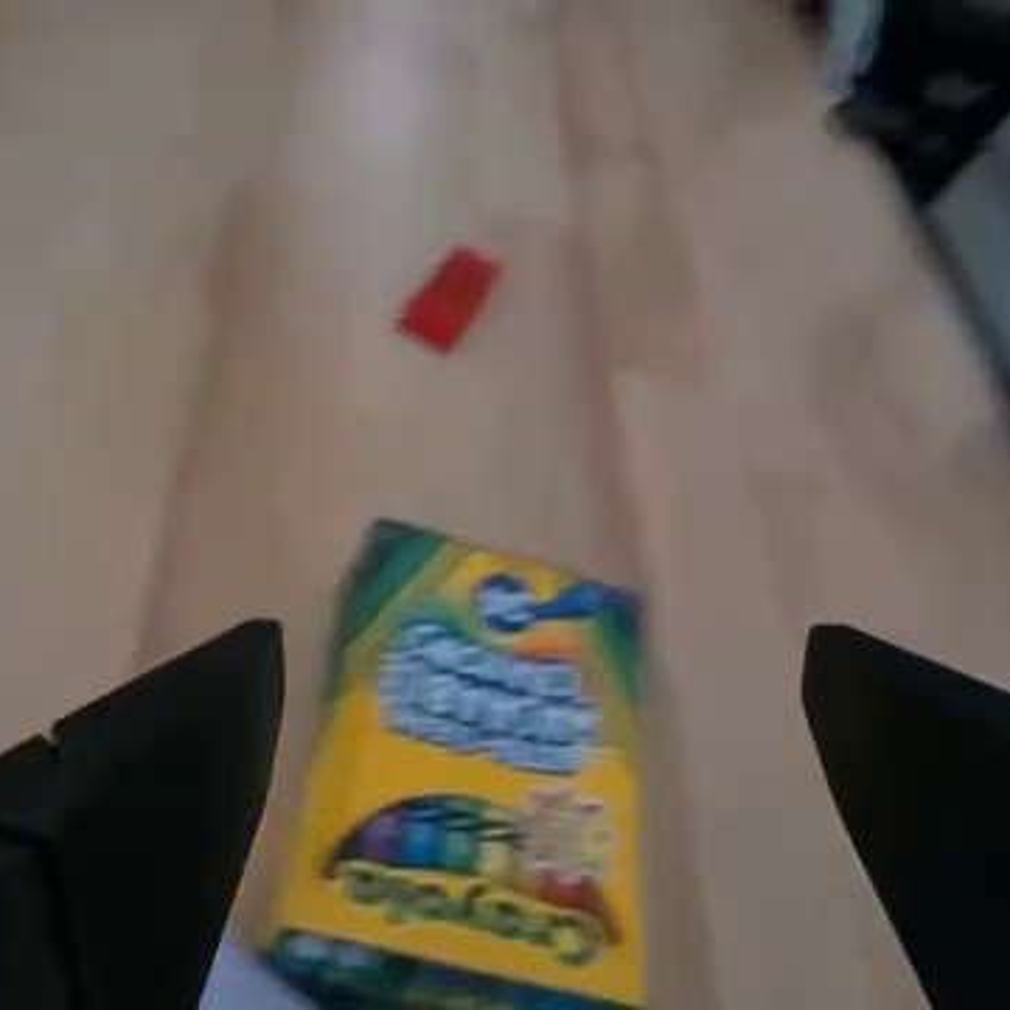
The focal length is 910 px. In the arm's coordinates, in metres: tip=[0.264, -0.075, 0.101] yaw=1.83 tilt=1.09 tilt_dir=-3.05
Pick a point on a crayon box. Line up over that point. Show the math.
Crayon box: pixel (458, 901)
Where the gripper would land: (391, 897)
Gap right in the image ≈ 0.013 m
Gap up in the image ≈ 0.001 m
Image right, in the arm's axes = (cos(yaw), sin(yaw)) = (cos(1.83), sin(1.83)) = (-0.256, 0.967)
Image up, in the arm's axes = (-sin(yaw), cos(yaw)) = (-0.967, -0.256)
Move = gap right × image right + gap up × image up = 0.013 × (-0.256, 0.967) + 0.001 × (-0.967, -0.256) = (-0.004, 0.012) m
Goal = tip + move = (0.264, -0.075) + (-0.004, 0.012) = (0.260, -0.063) m
Distance to move = √((-0.004)² + 0.012²) = 0.013 m
Lined up to begin with (within 0.02 m)? 0.013 < 0.02, so yes
